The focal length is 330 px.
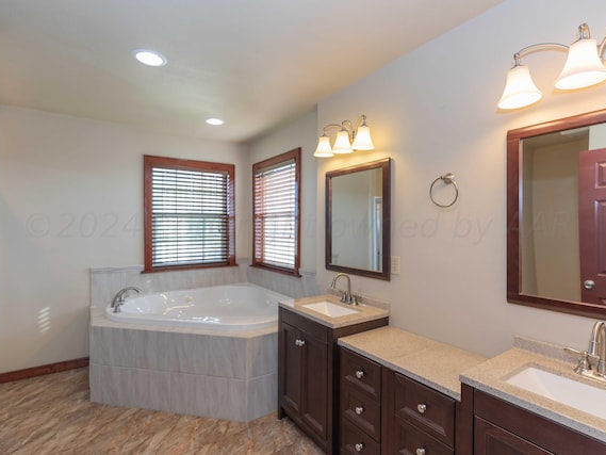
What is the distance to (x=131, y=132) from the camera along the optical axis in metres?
3.58

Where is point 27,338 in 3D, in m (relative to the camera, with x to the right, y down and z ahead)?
(-2.62, 1.05, 3.09)

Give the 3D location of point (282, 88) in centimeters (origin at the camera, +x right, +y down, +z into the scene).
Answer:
(-16, -108, 256)

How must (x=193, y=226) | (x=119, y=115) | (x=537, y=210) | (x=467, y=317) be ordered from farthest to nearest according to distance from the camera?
1. (x=193, y=226)
2. (x=119, y=115)
3. (x=467, y=317)
4. (x=537, y=210)

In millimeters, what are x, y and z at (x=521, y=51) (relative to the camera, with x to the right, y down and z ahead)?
(1013, -817, 1547)

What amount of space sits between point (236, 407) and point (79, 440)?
3.42 ft

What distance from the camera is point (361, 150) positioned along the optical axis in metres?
2.39

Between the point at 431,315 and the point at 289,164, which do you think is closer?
the point at 431,315

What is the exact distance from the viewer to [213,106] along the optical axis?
2.91 m

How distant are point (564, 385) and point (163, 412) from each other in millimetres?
2571

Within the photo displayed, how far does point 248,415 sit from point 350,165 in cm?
202

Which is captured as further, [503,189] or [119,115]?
[119,115]

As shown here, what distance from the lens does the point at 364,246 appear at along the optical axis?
95.7 inches

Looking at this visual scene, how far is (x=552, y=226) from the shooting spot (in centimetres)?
148

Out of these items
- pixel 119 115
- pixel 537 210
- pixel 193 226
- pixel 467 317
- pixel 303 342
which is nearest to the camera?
pixel 537 210

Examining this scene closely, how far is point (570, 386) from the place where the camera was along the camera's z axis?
1.28 m

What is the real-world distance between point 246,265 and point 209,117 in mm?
1926

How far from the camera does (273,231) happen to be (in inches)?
152

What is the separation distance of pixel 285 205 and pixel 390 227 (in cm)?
159

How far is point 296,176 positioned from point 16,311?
9.63ft

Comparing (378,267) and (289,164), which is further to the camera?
(289,164)

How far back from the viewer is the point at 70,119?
3251 millimetres

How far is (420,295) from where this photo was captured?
6.66 ft
